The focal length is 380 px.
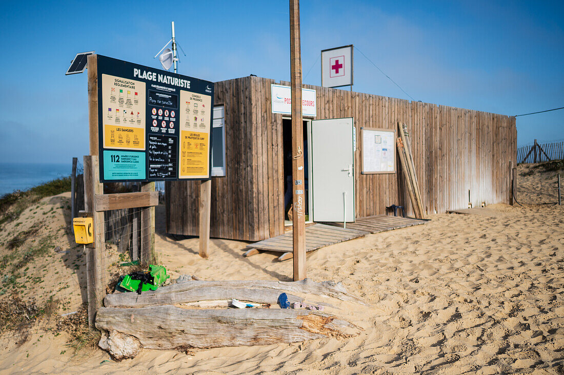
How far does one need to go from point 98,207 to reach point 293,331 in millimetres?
2794

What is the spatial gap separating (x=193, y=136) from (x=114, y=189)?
11.7 ft

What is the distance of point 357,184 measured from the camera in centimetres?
898

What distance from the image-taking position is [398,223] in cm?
863

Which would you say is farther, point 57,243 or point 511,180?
point 511,180

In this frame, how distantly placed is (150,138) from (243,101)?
244 centimetres

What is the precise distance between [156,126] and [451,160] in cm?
917

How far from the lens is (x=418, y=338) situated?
135 inches

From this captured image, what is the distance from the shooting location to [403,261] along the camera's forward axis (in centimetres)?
582

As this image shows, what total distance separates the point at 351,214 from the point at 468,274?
3293mm

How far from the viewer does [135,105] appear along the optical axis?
5223mm

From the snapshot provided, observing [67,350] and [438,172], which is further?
[438,172]

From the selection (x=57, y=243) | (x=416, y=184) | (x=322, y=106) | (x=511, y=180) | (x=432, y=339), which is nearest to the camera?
(x=432, y=339)

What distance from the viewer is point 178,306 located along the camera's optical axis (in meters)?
4.29

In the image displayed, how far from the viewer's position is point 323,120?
26.5 feet

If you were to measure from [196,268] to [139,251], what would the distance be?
92 centimetres

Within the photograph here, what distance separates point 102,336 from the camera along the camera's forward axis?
4379 millimetres

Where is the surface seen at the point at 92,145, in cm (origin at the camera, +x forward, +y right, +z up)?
(474, -234, 52)

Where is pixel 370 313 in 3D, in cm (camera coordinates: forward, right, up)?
(409, 94, -135)

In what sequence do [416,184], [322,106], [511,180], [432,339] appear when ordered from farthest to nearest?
[511,180] > [416,184] > [322,106] > [432,339]

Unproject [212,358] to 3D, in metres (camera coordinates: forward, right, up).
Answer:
(3.76, -0.68, -1.67)

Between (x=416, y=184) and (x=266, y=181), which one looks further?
(x=416, y=184)

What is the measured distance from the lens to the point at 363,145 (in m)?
9.20
